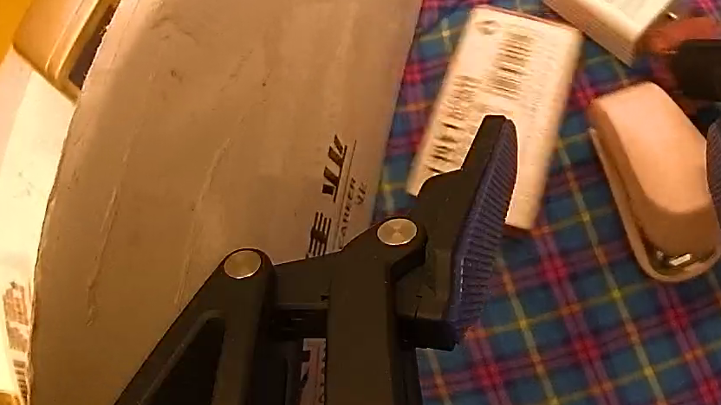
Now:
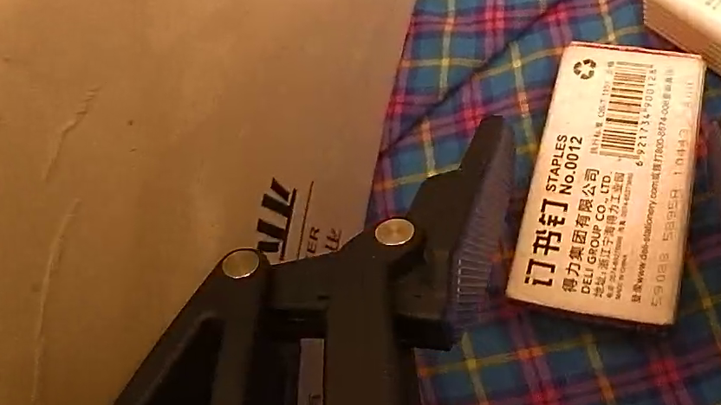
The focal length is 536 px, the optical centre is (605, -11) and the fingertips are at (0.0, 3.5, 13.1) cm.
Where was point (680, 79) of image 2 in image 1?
[561, 44]
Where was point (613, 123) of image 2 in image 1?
[503, 71]
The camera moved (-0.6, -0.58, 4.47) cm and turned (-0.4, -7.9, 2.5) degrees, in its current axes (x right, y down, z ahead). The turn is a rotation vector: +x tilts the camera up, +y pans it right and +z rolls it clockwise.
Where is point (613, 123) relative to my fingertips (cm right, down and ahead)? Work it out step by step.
In image 1: (503, 71)
Lens distortion: small
Corrected for the turn = (503, 71) rotated by (0.4, 7.9, -2.5) degrees = (582, 69)
Shift in y = 69 − 123 = -54 px
Pixels from centre = 69 − (-11) = 80 px
Depth = (focal length × move down − pixels from centre × move ahead) ÷ shift = (536 × (-0.58) − 80 × 4.47) ÷ (-54) = (-310.88 − 357.6) ÷ (-54) = -668.48 ÷ (-54) = 12.4 cm
Right of the camera = (x − centre x) × depth ÷ focal length = (613 − 605) × 12.4 ÷ 536 = 0.2 cm
Down from the camera = (y − centre y) × depth ÷ focal length = (123 − (-11)) × 12.4 ÷ 536 = 3.1 cm
From the fingertips = (right, down, depth) − fingertips = (0.2, 3.1, 12.4) − (0.0, 3.5, 13.1) = (0.2, -0.4, -0.7) cm
Would closing now pinch that exact spot? yes
